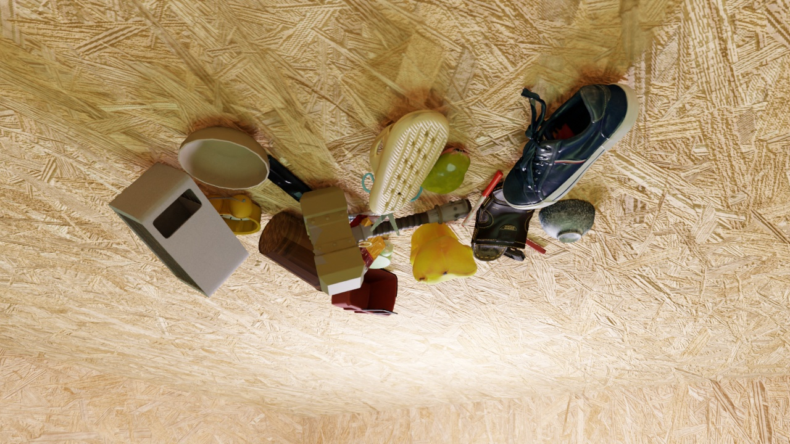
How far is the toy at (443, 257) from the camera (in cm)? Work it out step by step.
Edges: (410, 261), (475, 261)
True size across the line of sight ≈ 13.4 cm
Apparent size = 475 − 410 = 65 px
Focal length ≈ 570 px
Distance from the camera = focal length × true size / apparent size = 570 × 13.4 / 65 = 117.5 cm
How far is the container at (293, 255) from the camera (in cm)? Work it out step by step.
Edges: (258, 244), (320, 284)
True size across the line of sight ≈ 16.1 cm
Apparent size = √((320 − 258)² + (284 − 244)²) = 74 px
Distance from the camera = focal length × true size / apparent size = 570 × 16.1 / 74 = 124.0 cm
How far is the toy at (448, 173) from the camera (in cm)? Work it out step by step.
Edges: (462, 149), (434, 193)
True size across the line of sight ≈ 9.1 cm
Apparent size = √((462 − 434)² + (193 − 149)²) = 52 px
Distance from the camera = focal length × true size / apparent size = 570 × 9.1 / 52 = 99.8 cm
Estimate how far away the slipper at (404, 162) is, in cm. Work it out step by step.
Edges: (435, 110), (372, 212)
True size across the line of sight ≈ 20.0 cm
Apparent size = √((435 − 372)² + (212 − 110)²) = 120 px
Distance from the camera = focal length × true size / apparent size = 570 × 20.0 / 120 = 95.0 cm
